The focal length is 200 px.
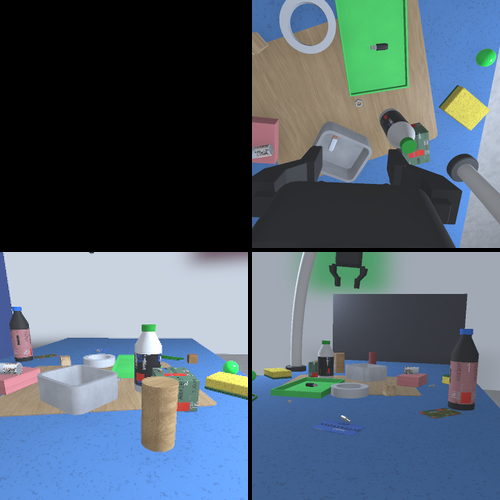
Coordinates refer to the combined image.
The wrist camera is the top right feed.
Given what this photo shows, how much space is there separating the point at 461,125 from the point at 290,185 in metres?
0.549

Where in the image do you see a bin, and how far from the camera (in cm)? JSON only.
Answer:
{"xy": [343, 152], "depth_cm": 52.1}

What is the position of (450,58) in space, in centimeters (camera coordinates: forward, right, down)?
(48.0, 17.4, -15.4)

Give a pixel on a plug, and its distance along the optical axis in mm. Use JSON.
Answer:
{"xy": [379, 46], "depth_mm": 420}

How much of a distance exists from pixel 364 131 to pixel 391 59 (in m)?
0.189

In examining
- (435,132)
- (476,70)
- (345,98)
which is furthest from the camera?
(435,132)

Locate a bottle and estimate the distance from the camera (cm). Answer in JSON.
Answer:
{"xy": [398, 131], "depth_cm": 40.3}

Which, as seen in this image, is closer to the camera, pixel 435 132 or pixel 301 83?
pixel 301 83

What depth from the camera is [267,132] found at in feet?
1.400

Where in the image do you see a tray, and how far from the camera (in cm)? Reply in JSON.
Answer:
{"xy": [367, 32], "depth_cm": 41.5}

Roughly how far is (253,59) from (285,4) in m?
0.131

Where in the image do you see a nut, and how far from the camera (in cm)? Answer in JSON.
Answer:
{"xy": [358, 105], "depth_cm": 47.5}

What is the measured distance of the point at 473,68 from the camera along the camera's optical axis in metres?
0.502

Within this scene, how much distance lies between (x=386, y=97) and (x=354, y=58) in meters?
0.123

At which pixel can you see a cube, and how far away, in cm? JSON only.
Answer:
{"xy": [254, 43], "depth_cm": 35.7}

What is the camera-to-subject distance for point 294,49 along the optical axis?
1.316ft

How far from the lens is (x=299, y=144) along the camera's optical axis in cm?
49.0

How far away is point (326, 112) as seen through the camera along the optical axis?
470 mm

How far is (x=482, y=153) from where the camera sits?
66.13 inches

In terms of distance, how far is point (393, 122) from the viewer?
1.399ft

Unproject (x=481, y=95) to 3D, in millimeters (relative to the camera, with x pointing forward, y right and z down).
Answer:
(537, 273, -75)

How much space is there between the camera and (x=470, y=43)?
0.475 metres
